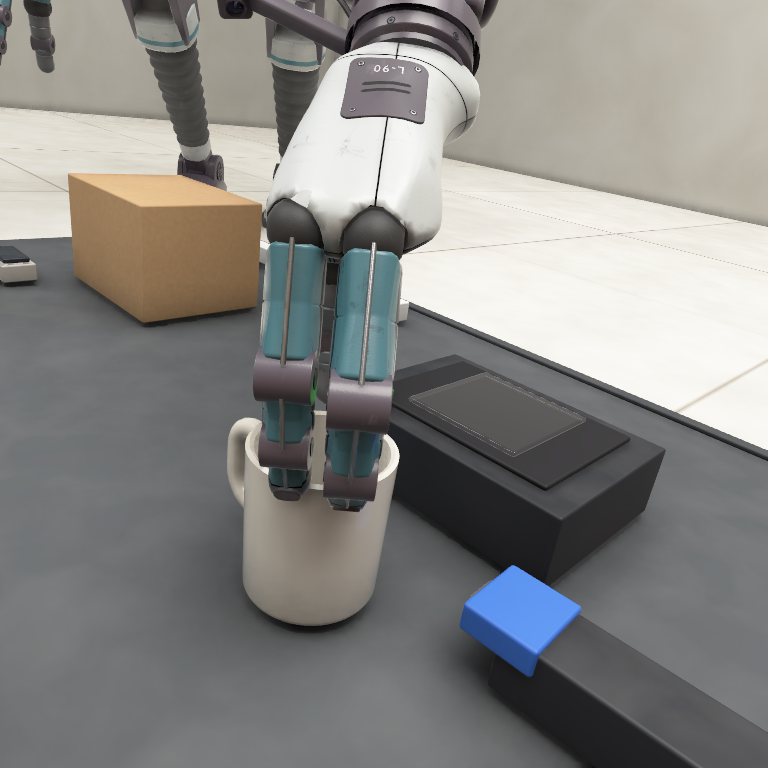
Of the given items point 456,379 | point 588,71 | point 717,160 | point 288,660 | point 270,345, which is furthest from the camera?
point 588,71

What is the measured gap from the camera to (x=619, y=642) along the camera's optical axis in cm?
29.4

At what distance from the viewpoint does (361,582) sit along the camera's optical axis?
0.324 metres

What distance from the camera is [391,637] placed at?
0.332m

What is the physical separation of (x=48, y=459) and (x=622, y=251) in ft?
4.528

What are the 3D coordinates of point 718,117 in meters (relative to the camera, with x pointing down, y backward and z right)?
(-0.998, -2.425, 1.253)

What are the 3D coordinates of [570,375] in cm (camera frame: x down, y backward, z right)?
(-0.9, -69.9, 20.1)

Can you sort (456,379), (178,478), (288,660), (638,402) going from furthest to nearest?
1. (638,402)
2. (456,379)
3. (178,478)
4. (288,660)

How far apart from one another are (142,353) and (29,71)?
2.819 meters

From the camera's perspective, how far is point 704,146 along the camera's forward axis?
247.8 cm

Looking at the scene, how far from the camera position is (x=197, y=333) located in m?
0.676

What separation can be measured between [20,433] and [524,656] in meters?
0.375

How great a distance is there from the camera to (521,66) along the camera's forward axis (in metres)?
2.950

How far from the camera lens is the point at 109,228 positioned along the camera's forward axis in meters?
0.679

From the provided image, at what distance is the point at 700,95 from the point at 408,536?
264.4 cm

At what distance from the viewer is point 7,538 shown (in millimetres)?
362

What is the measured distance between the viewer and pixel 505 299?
3.261ft

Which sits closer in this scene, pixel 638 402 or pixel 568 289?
pixel 638 402

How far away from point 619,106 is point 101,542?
9.358ft

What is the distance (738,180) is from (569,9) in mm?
1037

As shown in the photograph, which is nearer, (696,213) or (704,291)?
(704,291)

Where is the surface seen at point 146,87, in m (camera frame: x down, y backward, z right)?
(-1.426, -3.114, -1.142)

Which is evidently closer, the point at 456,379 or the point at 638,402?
the point at 456,379
